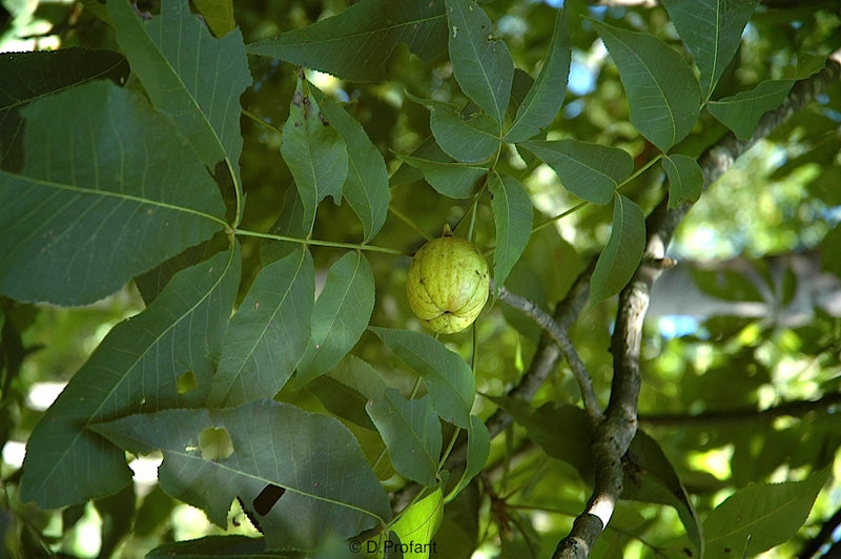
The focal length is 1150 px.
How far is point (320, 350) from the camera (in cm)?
44.9
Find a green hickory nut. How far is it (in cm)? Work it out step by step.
Pixel: (448, 284)
Opposite edges: (443, 333), (452, 236)
Apparent size = √((452 − 443)² + (333 − 236)²) = 97 px
Real size ≈ 4.0 cm
Distance from the camera = focal length × real size ÷ apparent size = 1150 × 4.0 ÷ 97 = 47.4 cm
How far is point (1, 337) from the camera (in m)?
0.644
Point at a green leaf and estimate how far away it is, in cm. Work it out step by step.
Pixel: (263, 463)
Opposite edges: (90, 426), (389, 505)
Apparent size = √((389 − 90)² + (505 − 426)²) = 309 px
Real size ≈ 11.7 cm
Distance from the camera = focal length × real size ÷ apparent size = 1150 × 11.7 ÷ 309 = 43.5 cm
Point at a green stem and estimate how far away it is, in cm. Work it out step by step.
Pixel: (316, 242)
Opposite edges: (234, 231), (403, 252)
Apparent size = √((403 − 234)² + (252 − 231)²) = 170 px
Real size ≈ 6.7 cm
Distance from the camera = focal length × real size ÷ apparent size = 1150 × 6.7 ÷ 170 = 45.3 cm
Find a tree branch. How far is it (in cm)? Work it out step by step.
Pixel: (561, 346)
Opposite edges: (504, 286), (602, 417)
Apparent size = √((602 − 504)² + (417 − 286)²) = 164 px
Real size ≈ 7.4 cm
Distance from the camera = focal length × real size ÷ apparent size = 1150 × 7.4 ÷ 164 = 51.9 cm
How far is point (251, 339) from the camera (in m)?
0.436
